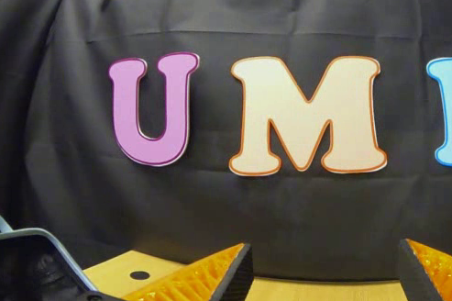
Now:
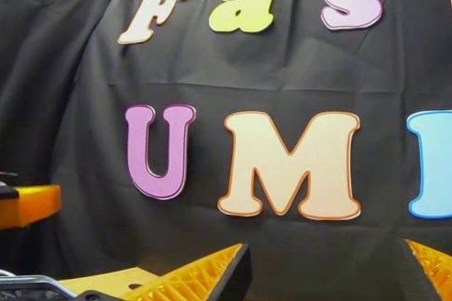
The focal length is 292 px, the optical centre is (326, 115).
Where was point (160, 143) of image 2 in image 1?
[155, 99]
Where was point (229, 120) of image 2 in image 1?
[236, 67]
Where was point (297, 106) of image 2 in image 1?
[312, 51]
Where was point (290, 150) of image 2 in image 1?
[308, 97]
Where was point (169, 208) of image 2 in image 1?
[167, 176]
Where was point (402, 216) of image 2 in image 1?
[428, 165]
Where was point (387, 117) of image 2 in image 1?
[407, 63]
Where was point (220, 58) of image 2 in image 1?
[220, 3]
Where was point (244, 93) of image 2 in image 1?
[251, 38]
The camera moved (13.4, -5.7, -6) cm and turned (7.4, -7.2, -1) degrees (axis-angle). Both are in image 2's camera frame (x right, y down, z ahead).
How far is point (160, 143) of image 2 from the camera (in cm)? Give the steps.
Same point in image 1: (155, 99)
Lens distortion: too large to triangulate
Depth ≈ 74.5 cm
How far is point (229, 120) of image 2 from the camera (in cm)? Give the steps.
Same point in image 1: (236, 67)
Lens distortion: too large to triangulate
Depth ≈ 75.7 cm
